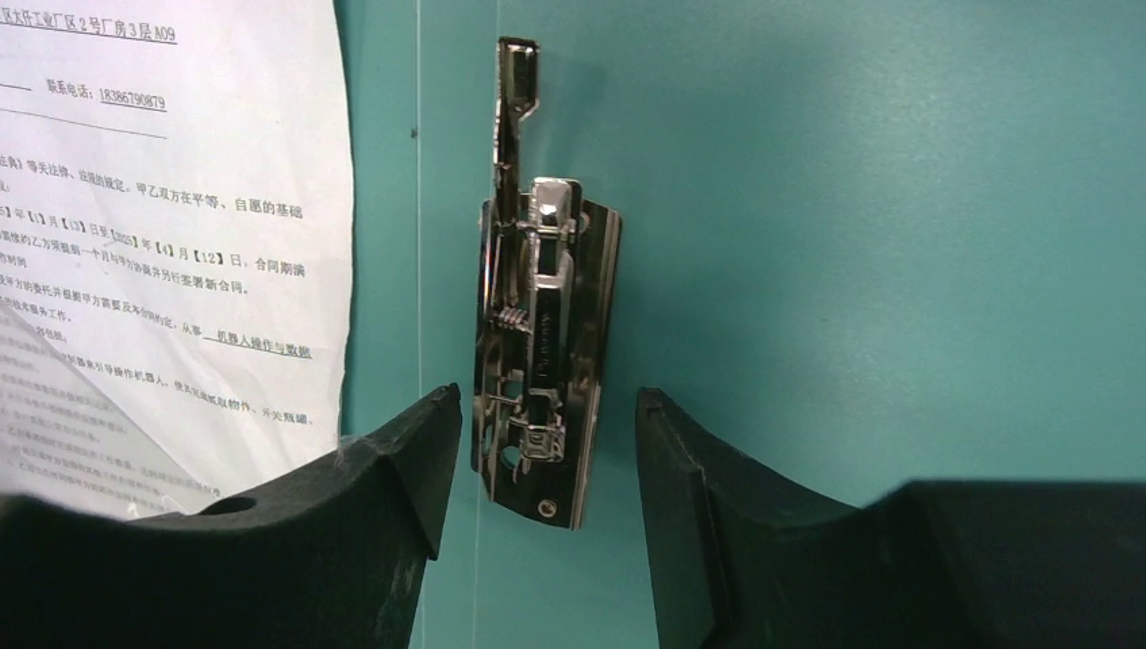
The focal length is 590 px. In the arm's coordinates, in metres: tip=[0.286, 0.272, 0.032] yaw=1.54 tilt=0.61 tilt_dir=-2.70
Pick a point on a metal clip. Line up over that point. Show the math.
Metal clip: at (550, 233)
Spot straight below the gripper: (545, 396)
Offset right in the picture ≈ 0.003 m
Offset up in the picture ≈ 0.042 m
Picture right, in the arm's axes = (cos(yaw), sin(yaw)) = (cos(1.54), sin(1.54)) = (0.031, 1.000)
Picture up, in the arm's axes = (-sin(yaw), cos(yaw)) = (-1.000, 0.031)
Move = offset right × picture right + offset up × picture up = 0.003 × (0.031, 1.000) + 0.042 × (-1.000, 0.031) = (-0.042, 0.004) m
Target = tip + move = (0.286, 0.272) + (-0.042, 0.004) = (0.244, 0.276) m
Length of the move = √((-0.042)² + 0.004²) = 0.042 m
Lined up before the move (within 0.02 m)? 0.042 ≥ 0.02, so no
